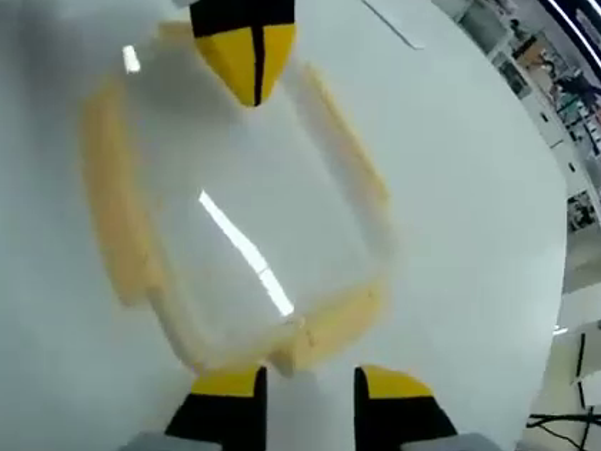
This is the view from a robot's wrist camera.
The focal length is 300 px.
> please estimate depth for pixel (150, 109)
The depth at pixel (150, 109) is 14.7 cm.
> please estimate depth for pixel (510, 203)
The depth at pixel (510, 203) is 32.4 cm.
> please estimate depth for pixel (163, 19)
The depth at pixel (163, 19) is 17.6 cm.
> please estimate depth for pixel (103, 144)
The depth at pixel (103, 144) is 12.7 cm.
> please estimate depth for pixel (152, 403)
The depth at pixel (152, 403) is 9.8 cm.
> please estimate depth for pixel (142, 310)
The depth at pixel (142, 310) is 11.1 cm.
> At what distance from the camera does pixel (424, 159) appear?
The depth at pixel (424, 159) is 24.9 cm.
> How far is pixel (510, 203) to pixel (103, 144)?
Taking depth into account, pixel (510, 203) and pixel (103, 144) are 42.4 cm apart.
